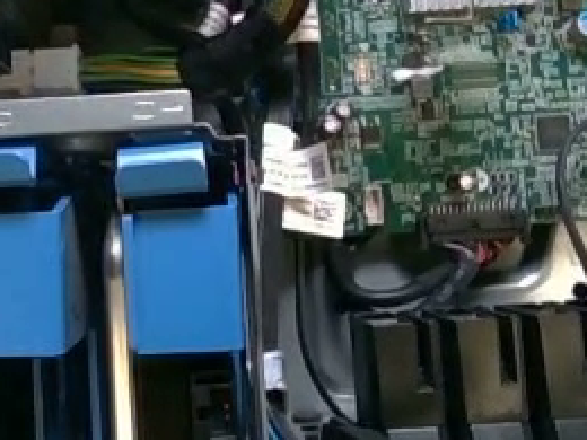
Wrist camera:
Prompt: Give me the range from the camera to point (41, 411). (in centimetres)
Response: 18.2

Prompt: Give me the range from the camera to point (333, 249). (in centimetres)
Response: 30.1

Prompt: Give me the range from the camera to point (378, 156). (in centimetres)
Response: 30.2

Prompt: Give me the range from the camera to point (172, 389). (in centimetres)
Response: 16.6

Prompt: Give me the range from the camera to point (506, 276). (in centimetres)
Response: 31.8

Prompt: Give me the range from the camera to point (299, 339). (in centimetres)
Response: 30.7

